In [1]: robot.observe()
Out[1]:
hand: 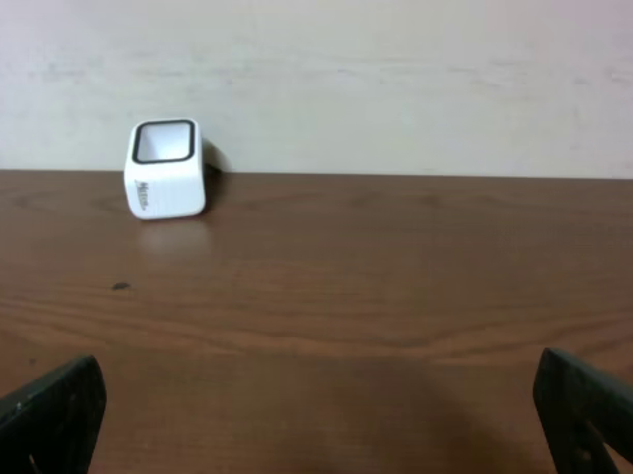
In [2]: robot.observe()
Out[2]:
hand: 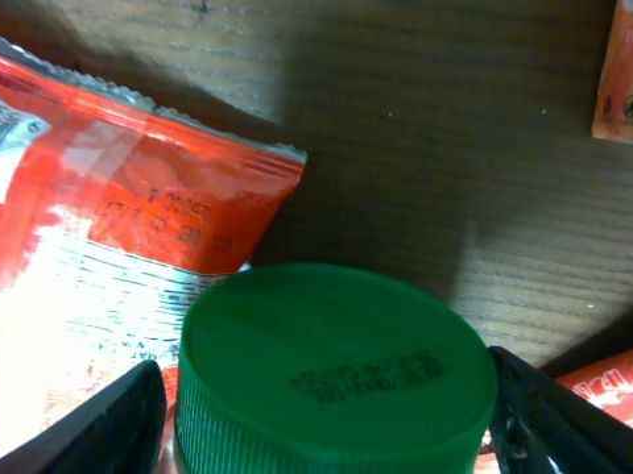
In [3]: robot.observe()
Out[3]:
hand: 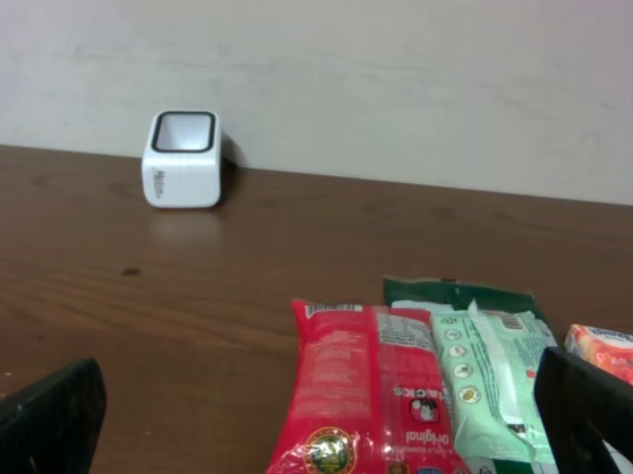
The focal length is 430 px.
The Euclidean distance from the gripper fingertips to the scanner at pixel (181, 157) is 17.0 inches.
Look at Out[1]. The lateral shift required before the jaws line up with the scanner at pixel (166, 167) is 6.6 inches left.
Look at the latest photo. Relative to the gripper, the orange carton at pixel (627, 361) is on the right.
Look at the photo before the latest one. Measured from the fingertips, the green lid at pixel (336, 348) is 0.7 inches away.
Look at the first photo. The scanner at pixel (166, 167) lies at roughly 19.0 inches from the camera.
